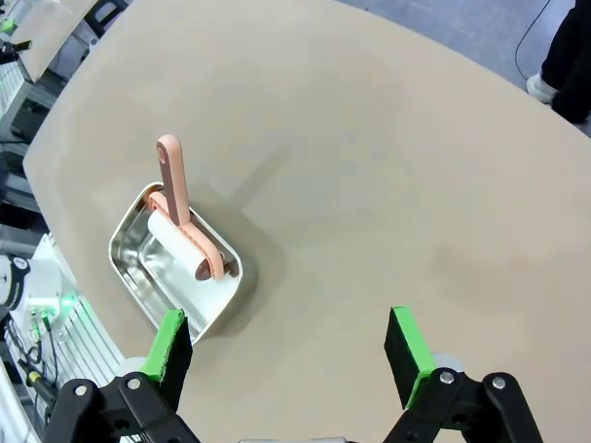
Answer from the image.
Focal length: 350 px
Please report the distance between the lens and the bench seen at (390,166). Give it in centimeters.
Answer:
37.7 centimeters
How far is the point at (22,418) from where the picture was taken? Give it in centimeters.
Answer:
64.4 centimeters
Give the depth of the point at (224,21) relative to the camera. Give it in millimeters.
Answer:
520 millimeters
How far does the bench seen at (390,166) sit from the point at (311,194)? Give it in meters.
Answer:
0.095 meters
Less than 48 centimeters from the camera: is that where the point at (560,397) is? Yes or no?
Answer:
Yes
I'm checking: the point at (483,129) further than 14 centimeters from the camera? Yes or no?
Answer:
Yes
